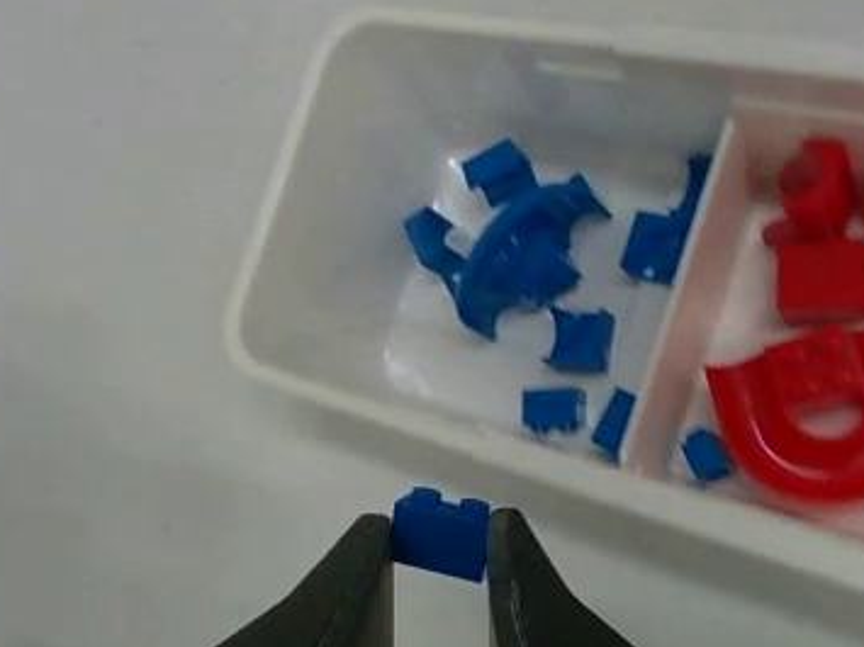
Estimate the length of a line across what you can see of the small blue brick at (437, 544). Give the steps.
Physical span ≈ 1.0 cm
Opposite edges: (431, 571), (448, 505)
Span in the image = √((448 - 431)² + (571 - 505)²) = 68 px
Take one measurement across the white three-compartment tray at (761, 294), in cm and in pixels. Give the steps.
Physical span ≈ 12.6 cm
Opposite edges: (731, 587), (788, 42)
Span in the image = √((788 - 731)² + (587 - 42)²) = 548 px
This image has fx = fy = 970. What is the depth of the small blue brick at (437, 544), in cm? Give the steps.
Distance = focal length · physical span / span in the image = 970 · 1.0 / 68 = 14.3 cm
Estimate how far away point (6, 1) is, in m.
0.407
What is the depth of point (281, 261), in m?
0.249
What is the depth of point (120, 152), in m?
0.360
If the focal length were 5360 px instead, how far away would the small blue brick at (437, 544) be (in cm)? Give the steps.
Distance = focal length · physical span / span in the image = 5360 · 1.0 / 68 = 78.8 cm
